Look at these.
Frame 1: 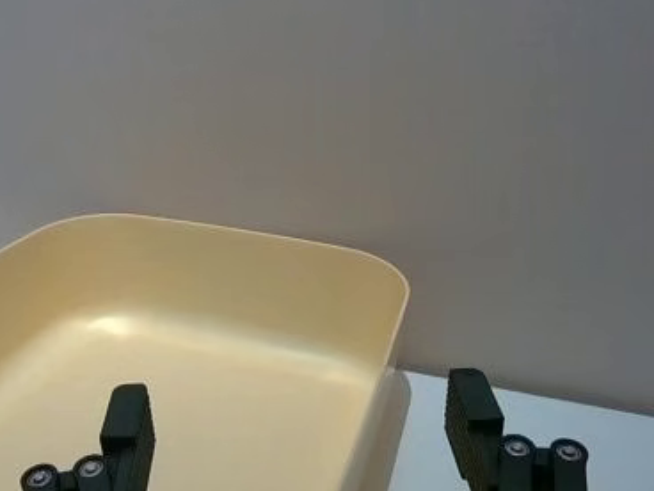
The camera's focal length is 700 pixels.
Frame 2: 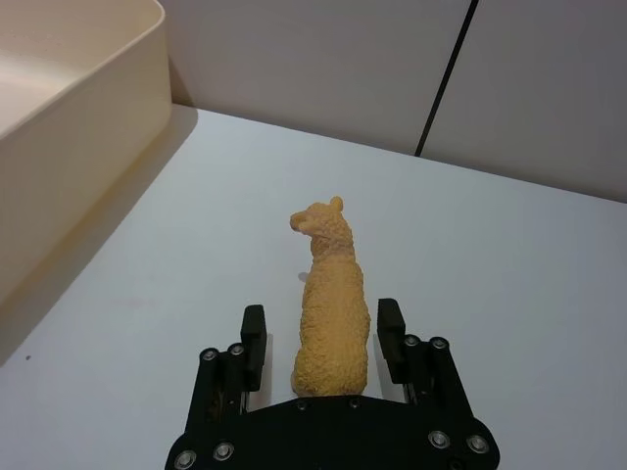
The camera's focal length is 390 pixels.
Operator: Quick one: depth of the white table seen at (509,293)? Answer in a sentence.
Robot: The distance from the camera to the white table seen at (509,293) comes out to 22.4 cm.
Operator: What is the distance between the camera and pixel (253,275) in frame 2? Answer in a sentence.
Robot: The depth of pixel (253,275) in frame 2 is 21.4 cm.
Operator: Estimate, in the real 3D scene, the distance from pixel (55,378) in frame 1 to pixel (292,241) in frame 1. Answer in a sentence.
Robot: Taking depth into account, pixel (55,378) in frame 1 and pixel (292,241) in frame 1 are 17.1 cm apart.
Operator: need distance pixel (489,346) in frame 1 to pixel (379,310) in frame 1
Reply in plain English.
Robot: Straight-line distance, pixel (489,346) in frame 1 to pixel (379,310) in frame 1: 7.6 cm.
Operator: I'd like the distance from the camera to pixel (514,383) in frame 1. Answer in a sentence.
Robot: The depth of pixel (514,383) in frame 1 is 44.8 cm.
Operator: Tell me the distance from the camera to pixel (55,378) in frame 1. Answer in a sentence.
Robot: The camera is separated from pixel (55,378) in frame 1 by 42.6 cm.
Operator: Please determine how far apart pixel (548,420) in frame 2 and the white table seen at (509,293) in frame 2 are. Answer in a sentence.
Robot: Pixel (548,420) in frame 2 and the white table seen at (509,293) in frame 2 are 7.1 cm apart.
